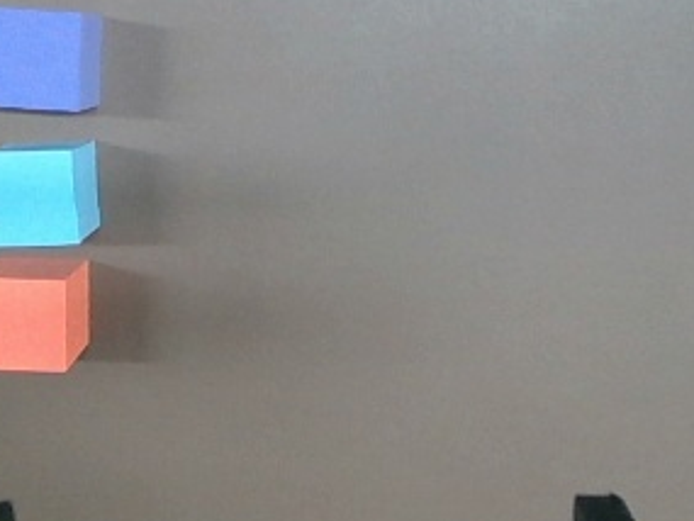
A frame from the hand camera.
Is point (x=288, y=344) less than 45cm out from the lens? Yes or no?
No
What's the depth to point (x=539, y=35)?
Approx. 62.1cm
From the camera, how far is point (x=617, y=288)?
Approx. 66.4cm
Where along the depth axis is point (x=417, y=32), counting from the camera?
Approx. 61.9cm
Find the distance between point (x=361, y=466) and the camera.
Approx. 69.3cm
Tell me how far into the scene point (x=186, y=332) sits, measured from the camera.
Approx. 66.7cm
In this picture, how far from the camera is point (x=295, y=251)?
Approx. 65.4cm
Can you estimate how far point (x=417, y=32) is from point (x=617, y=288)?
Approx. 22.8cm
